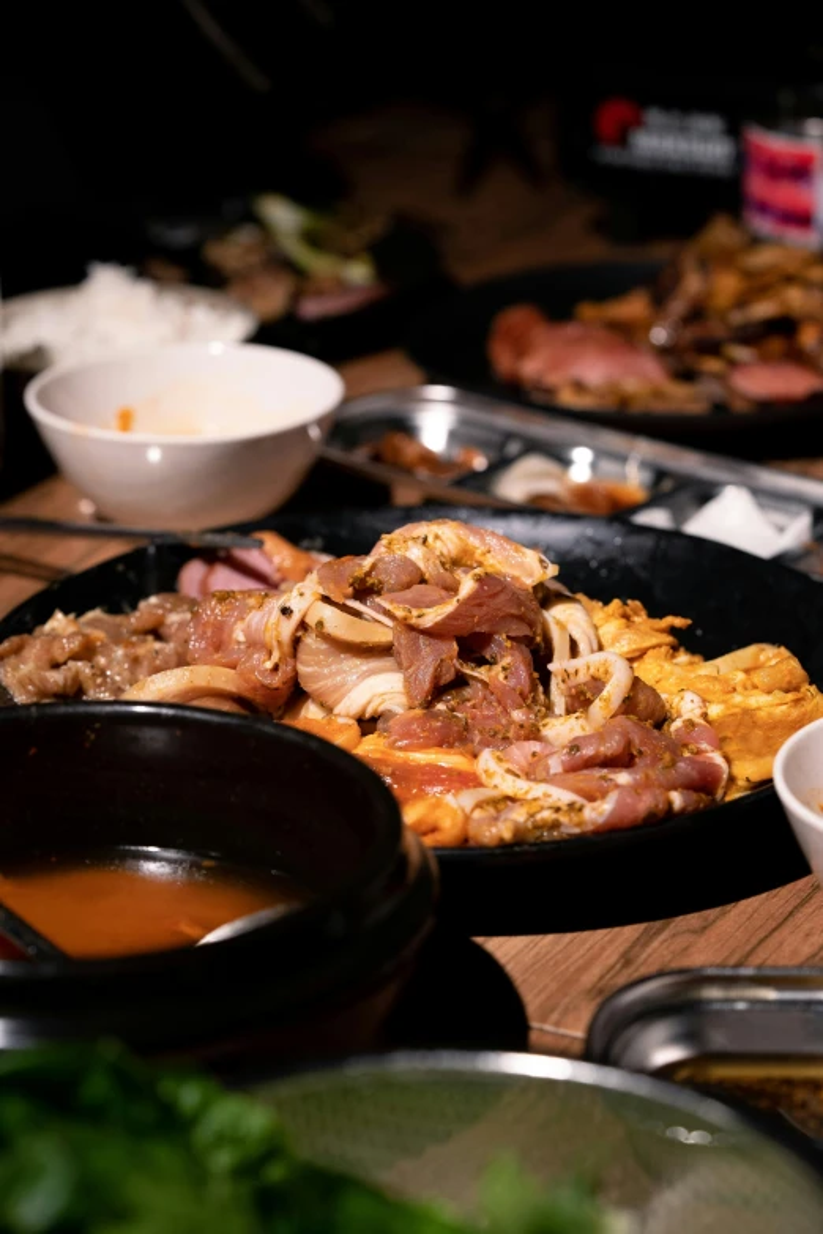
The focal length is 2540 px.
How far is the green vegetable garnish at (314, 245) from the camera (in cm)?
139.8
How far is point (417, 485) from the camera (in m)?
1.049
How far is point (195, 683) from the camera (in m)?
0.837
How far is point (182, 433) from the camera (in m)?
1.025
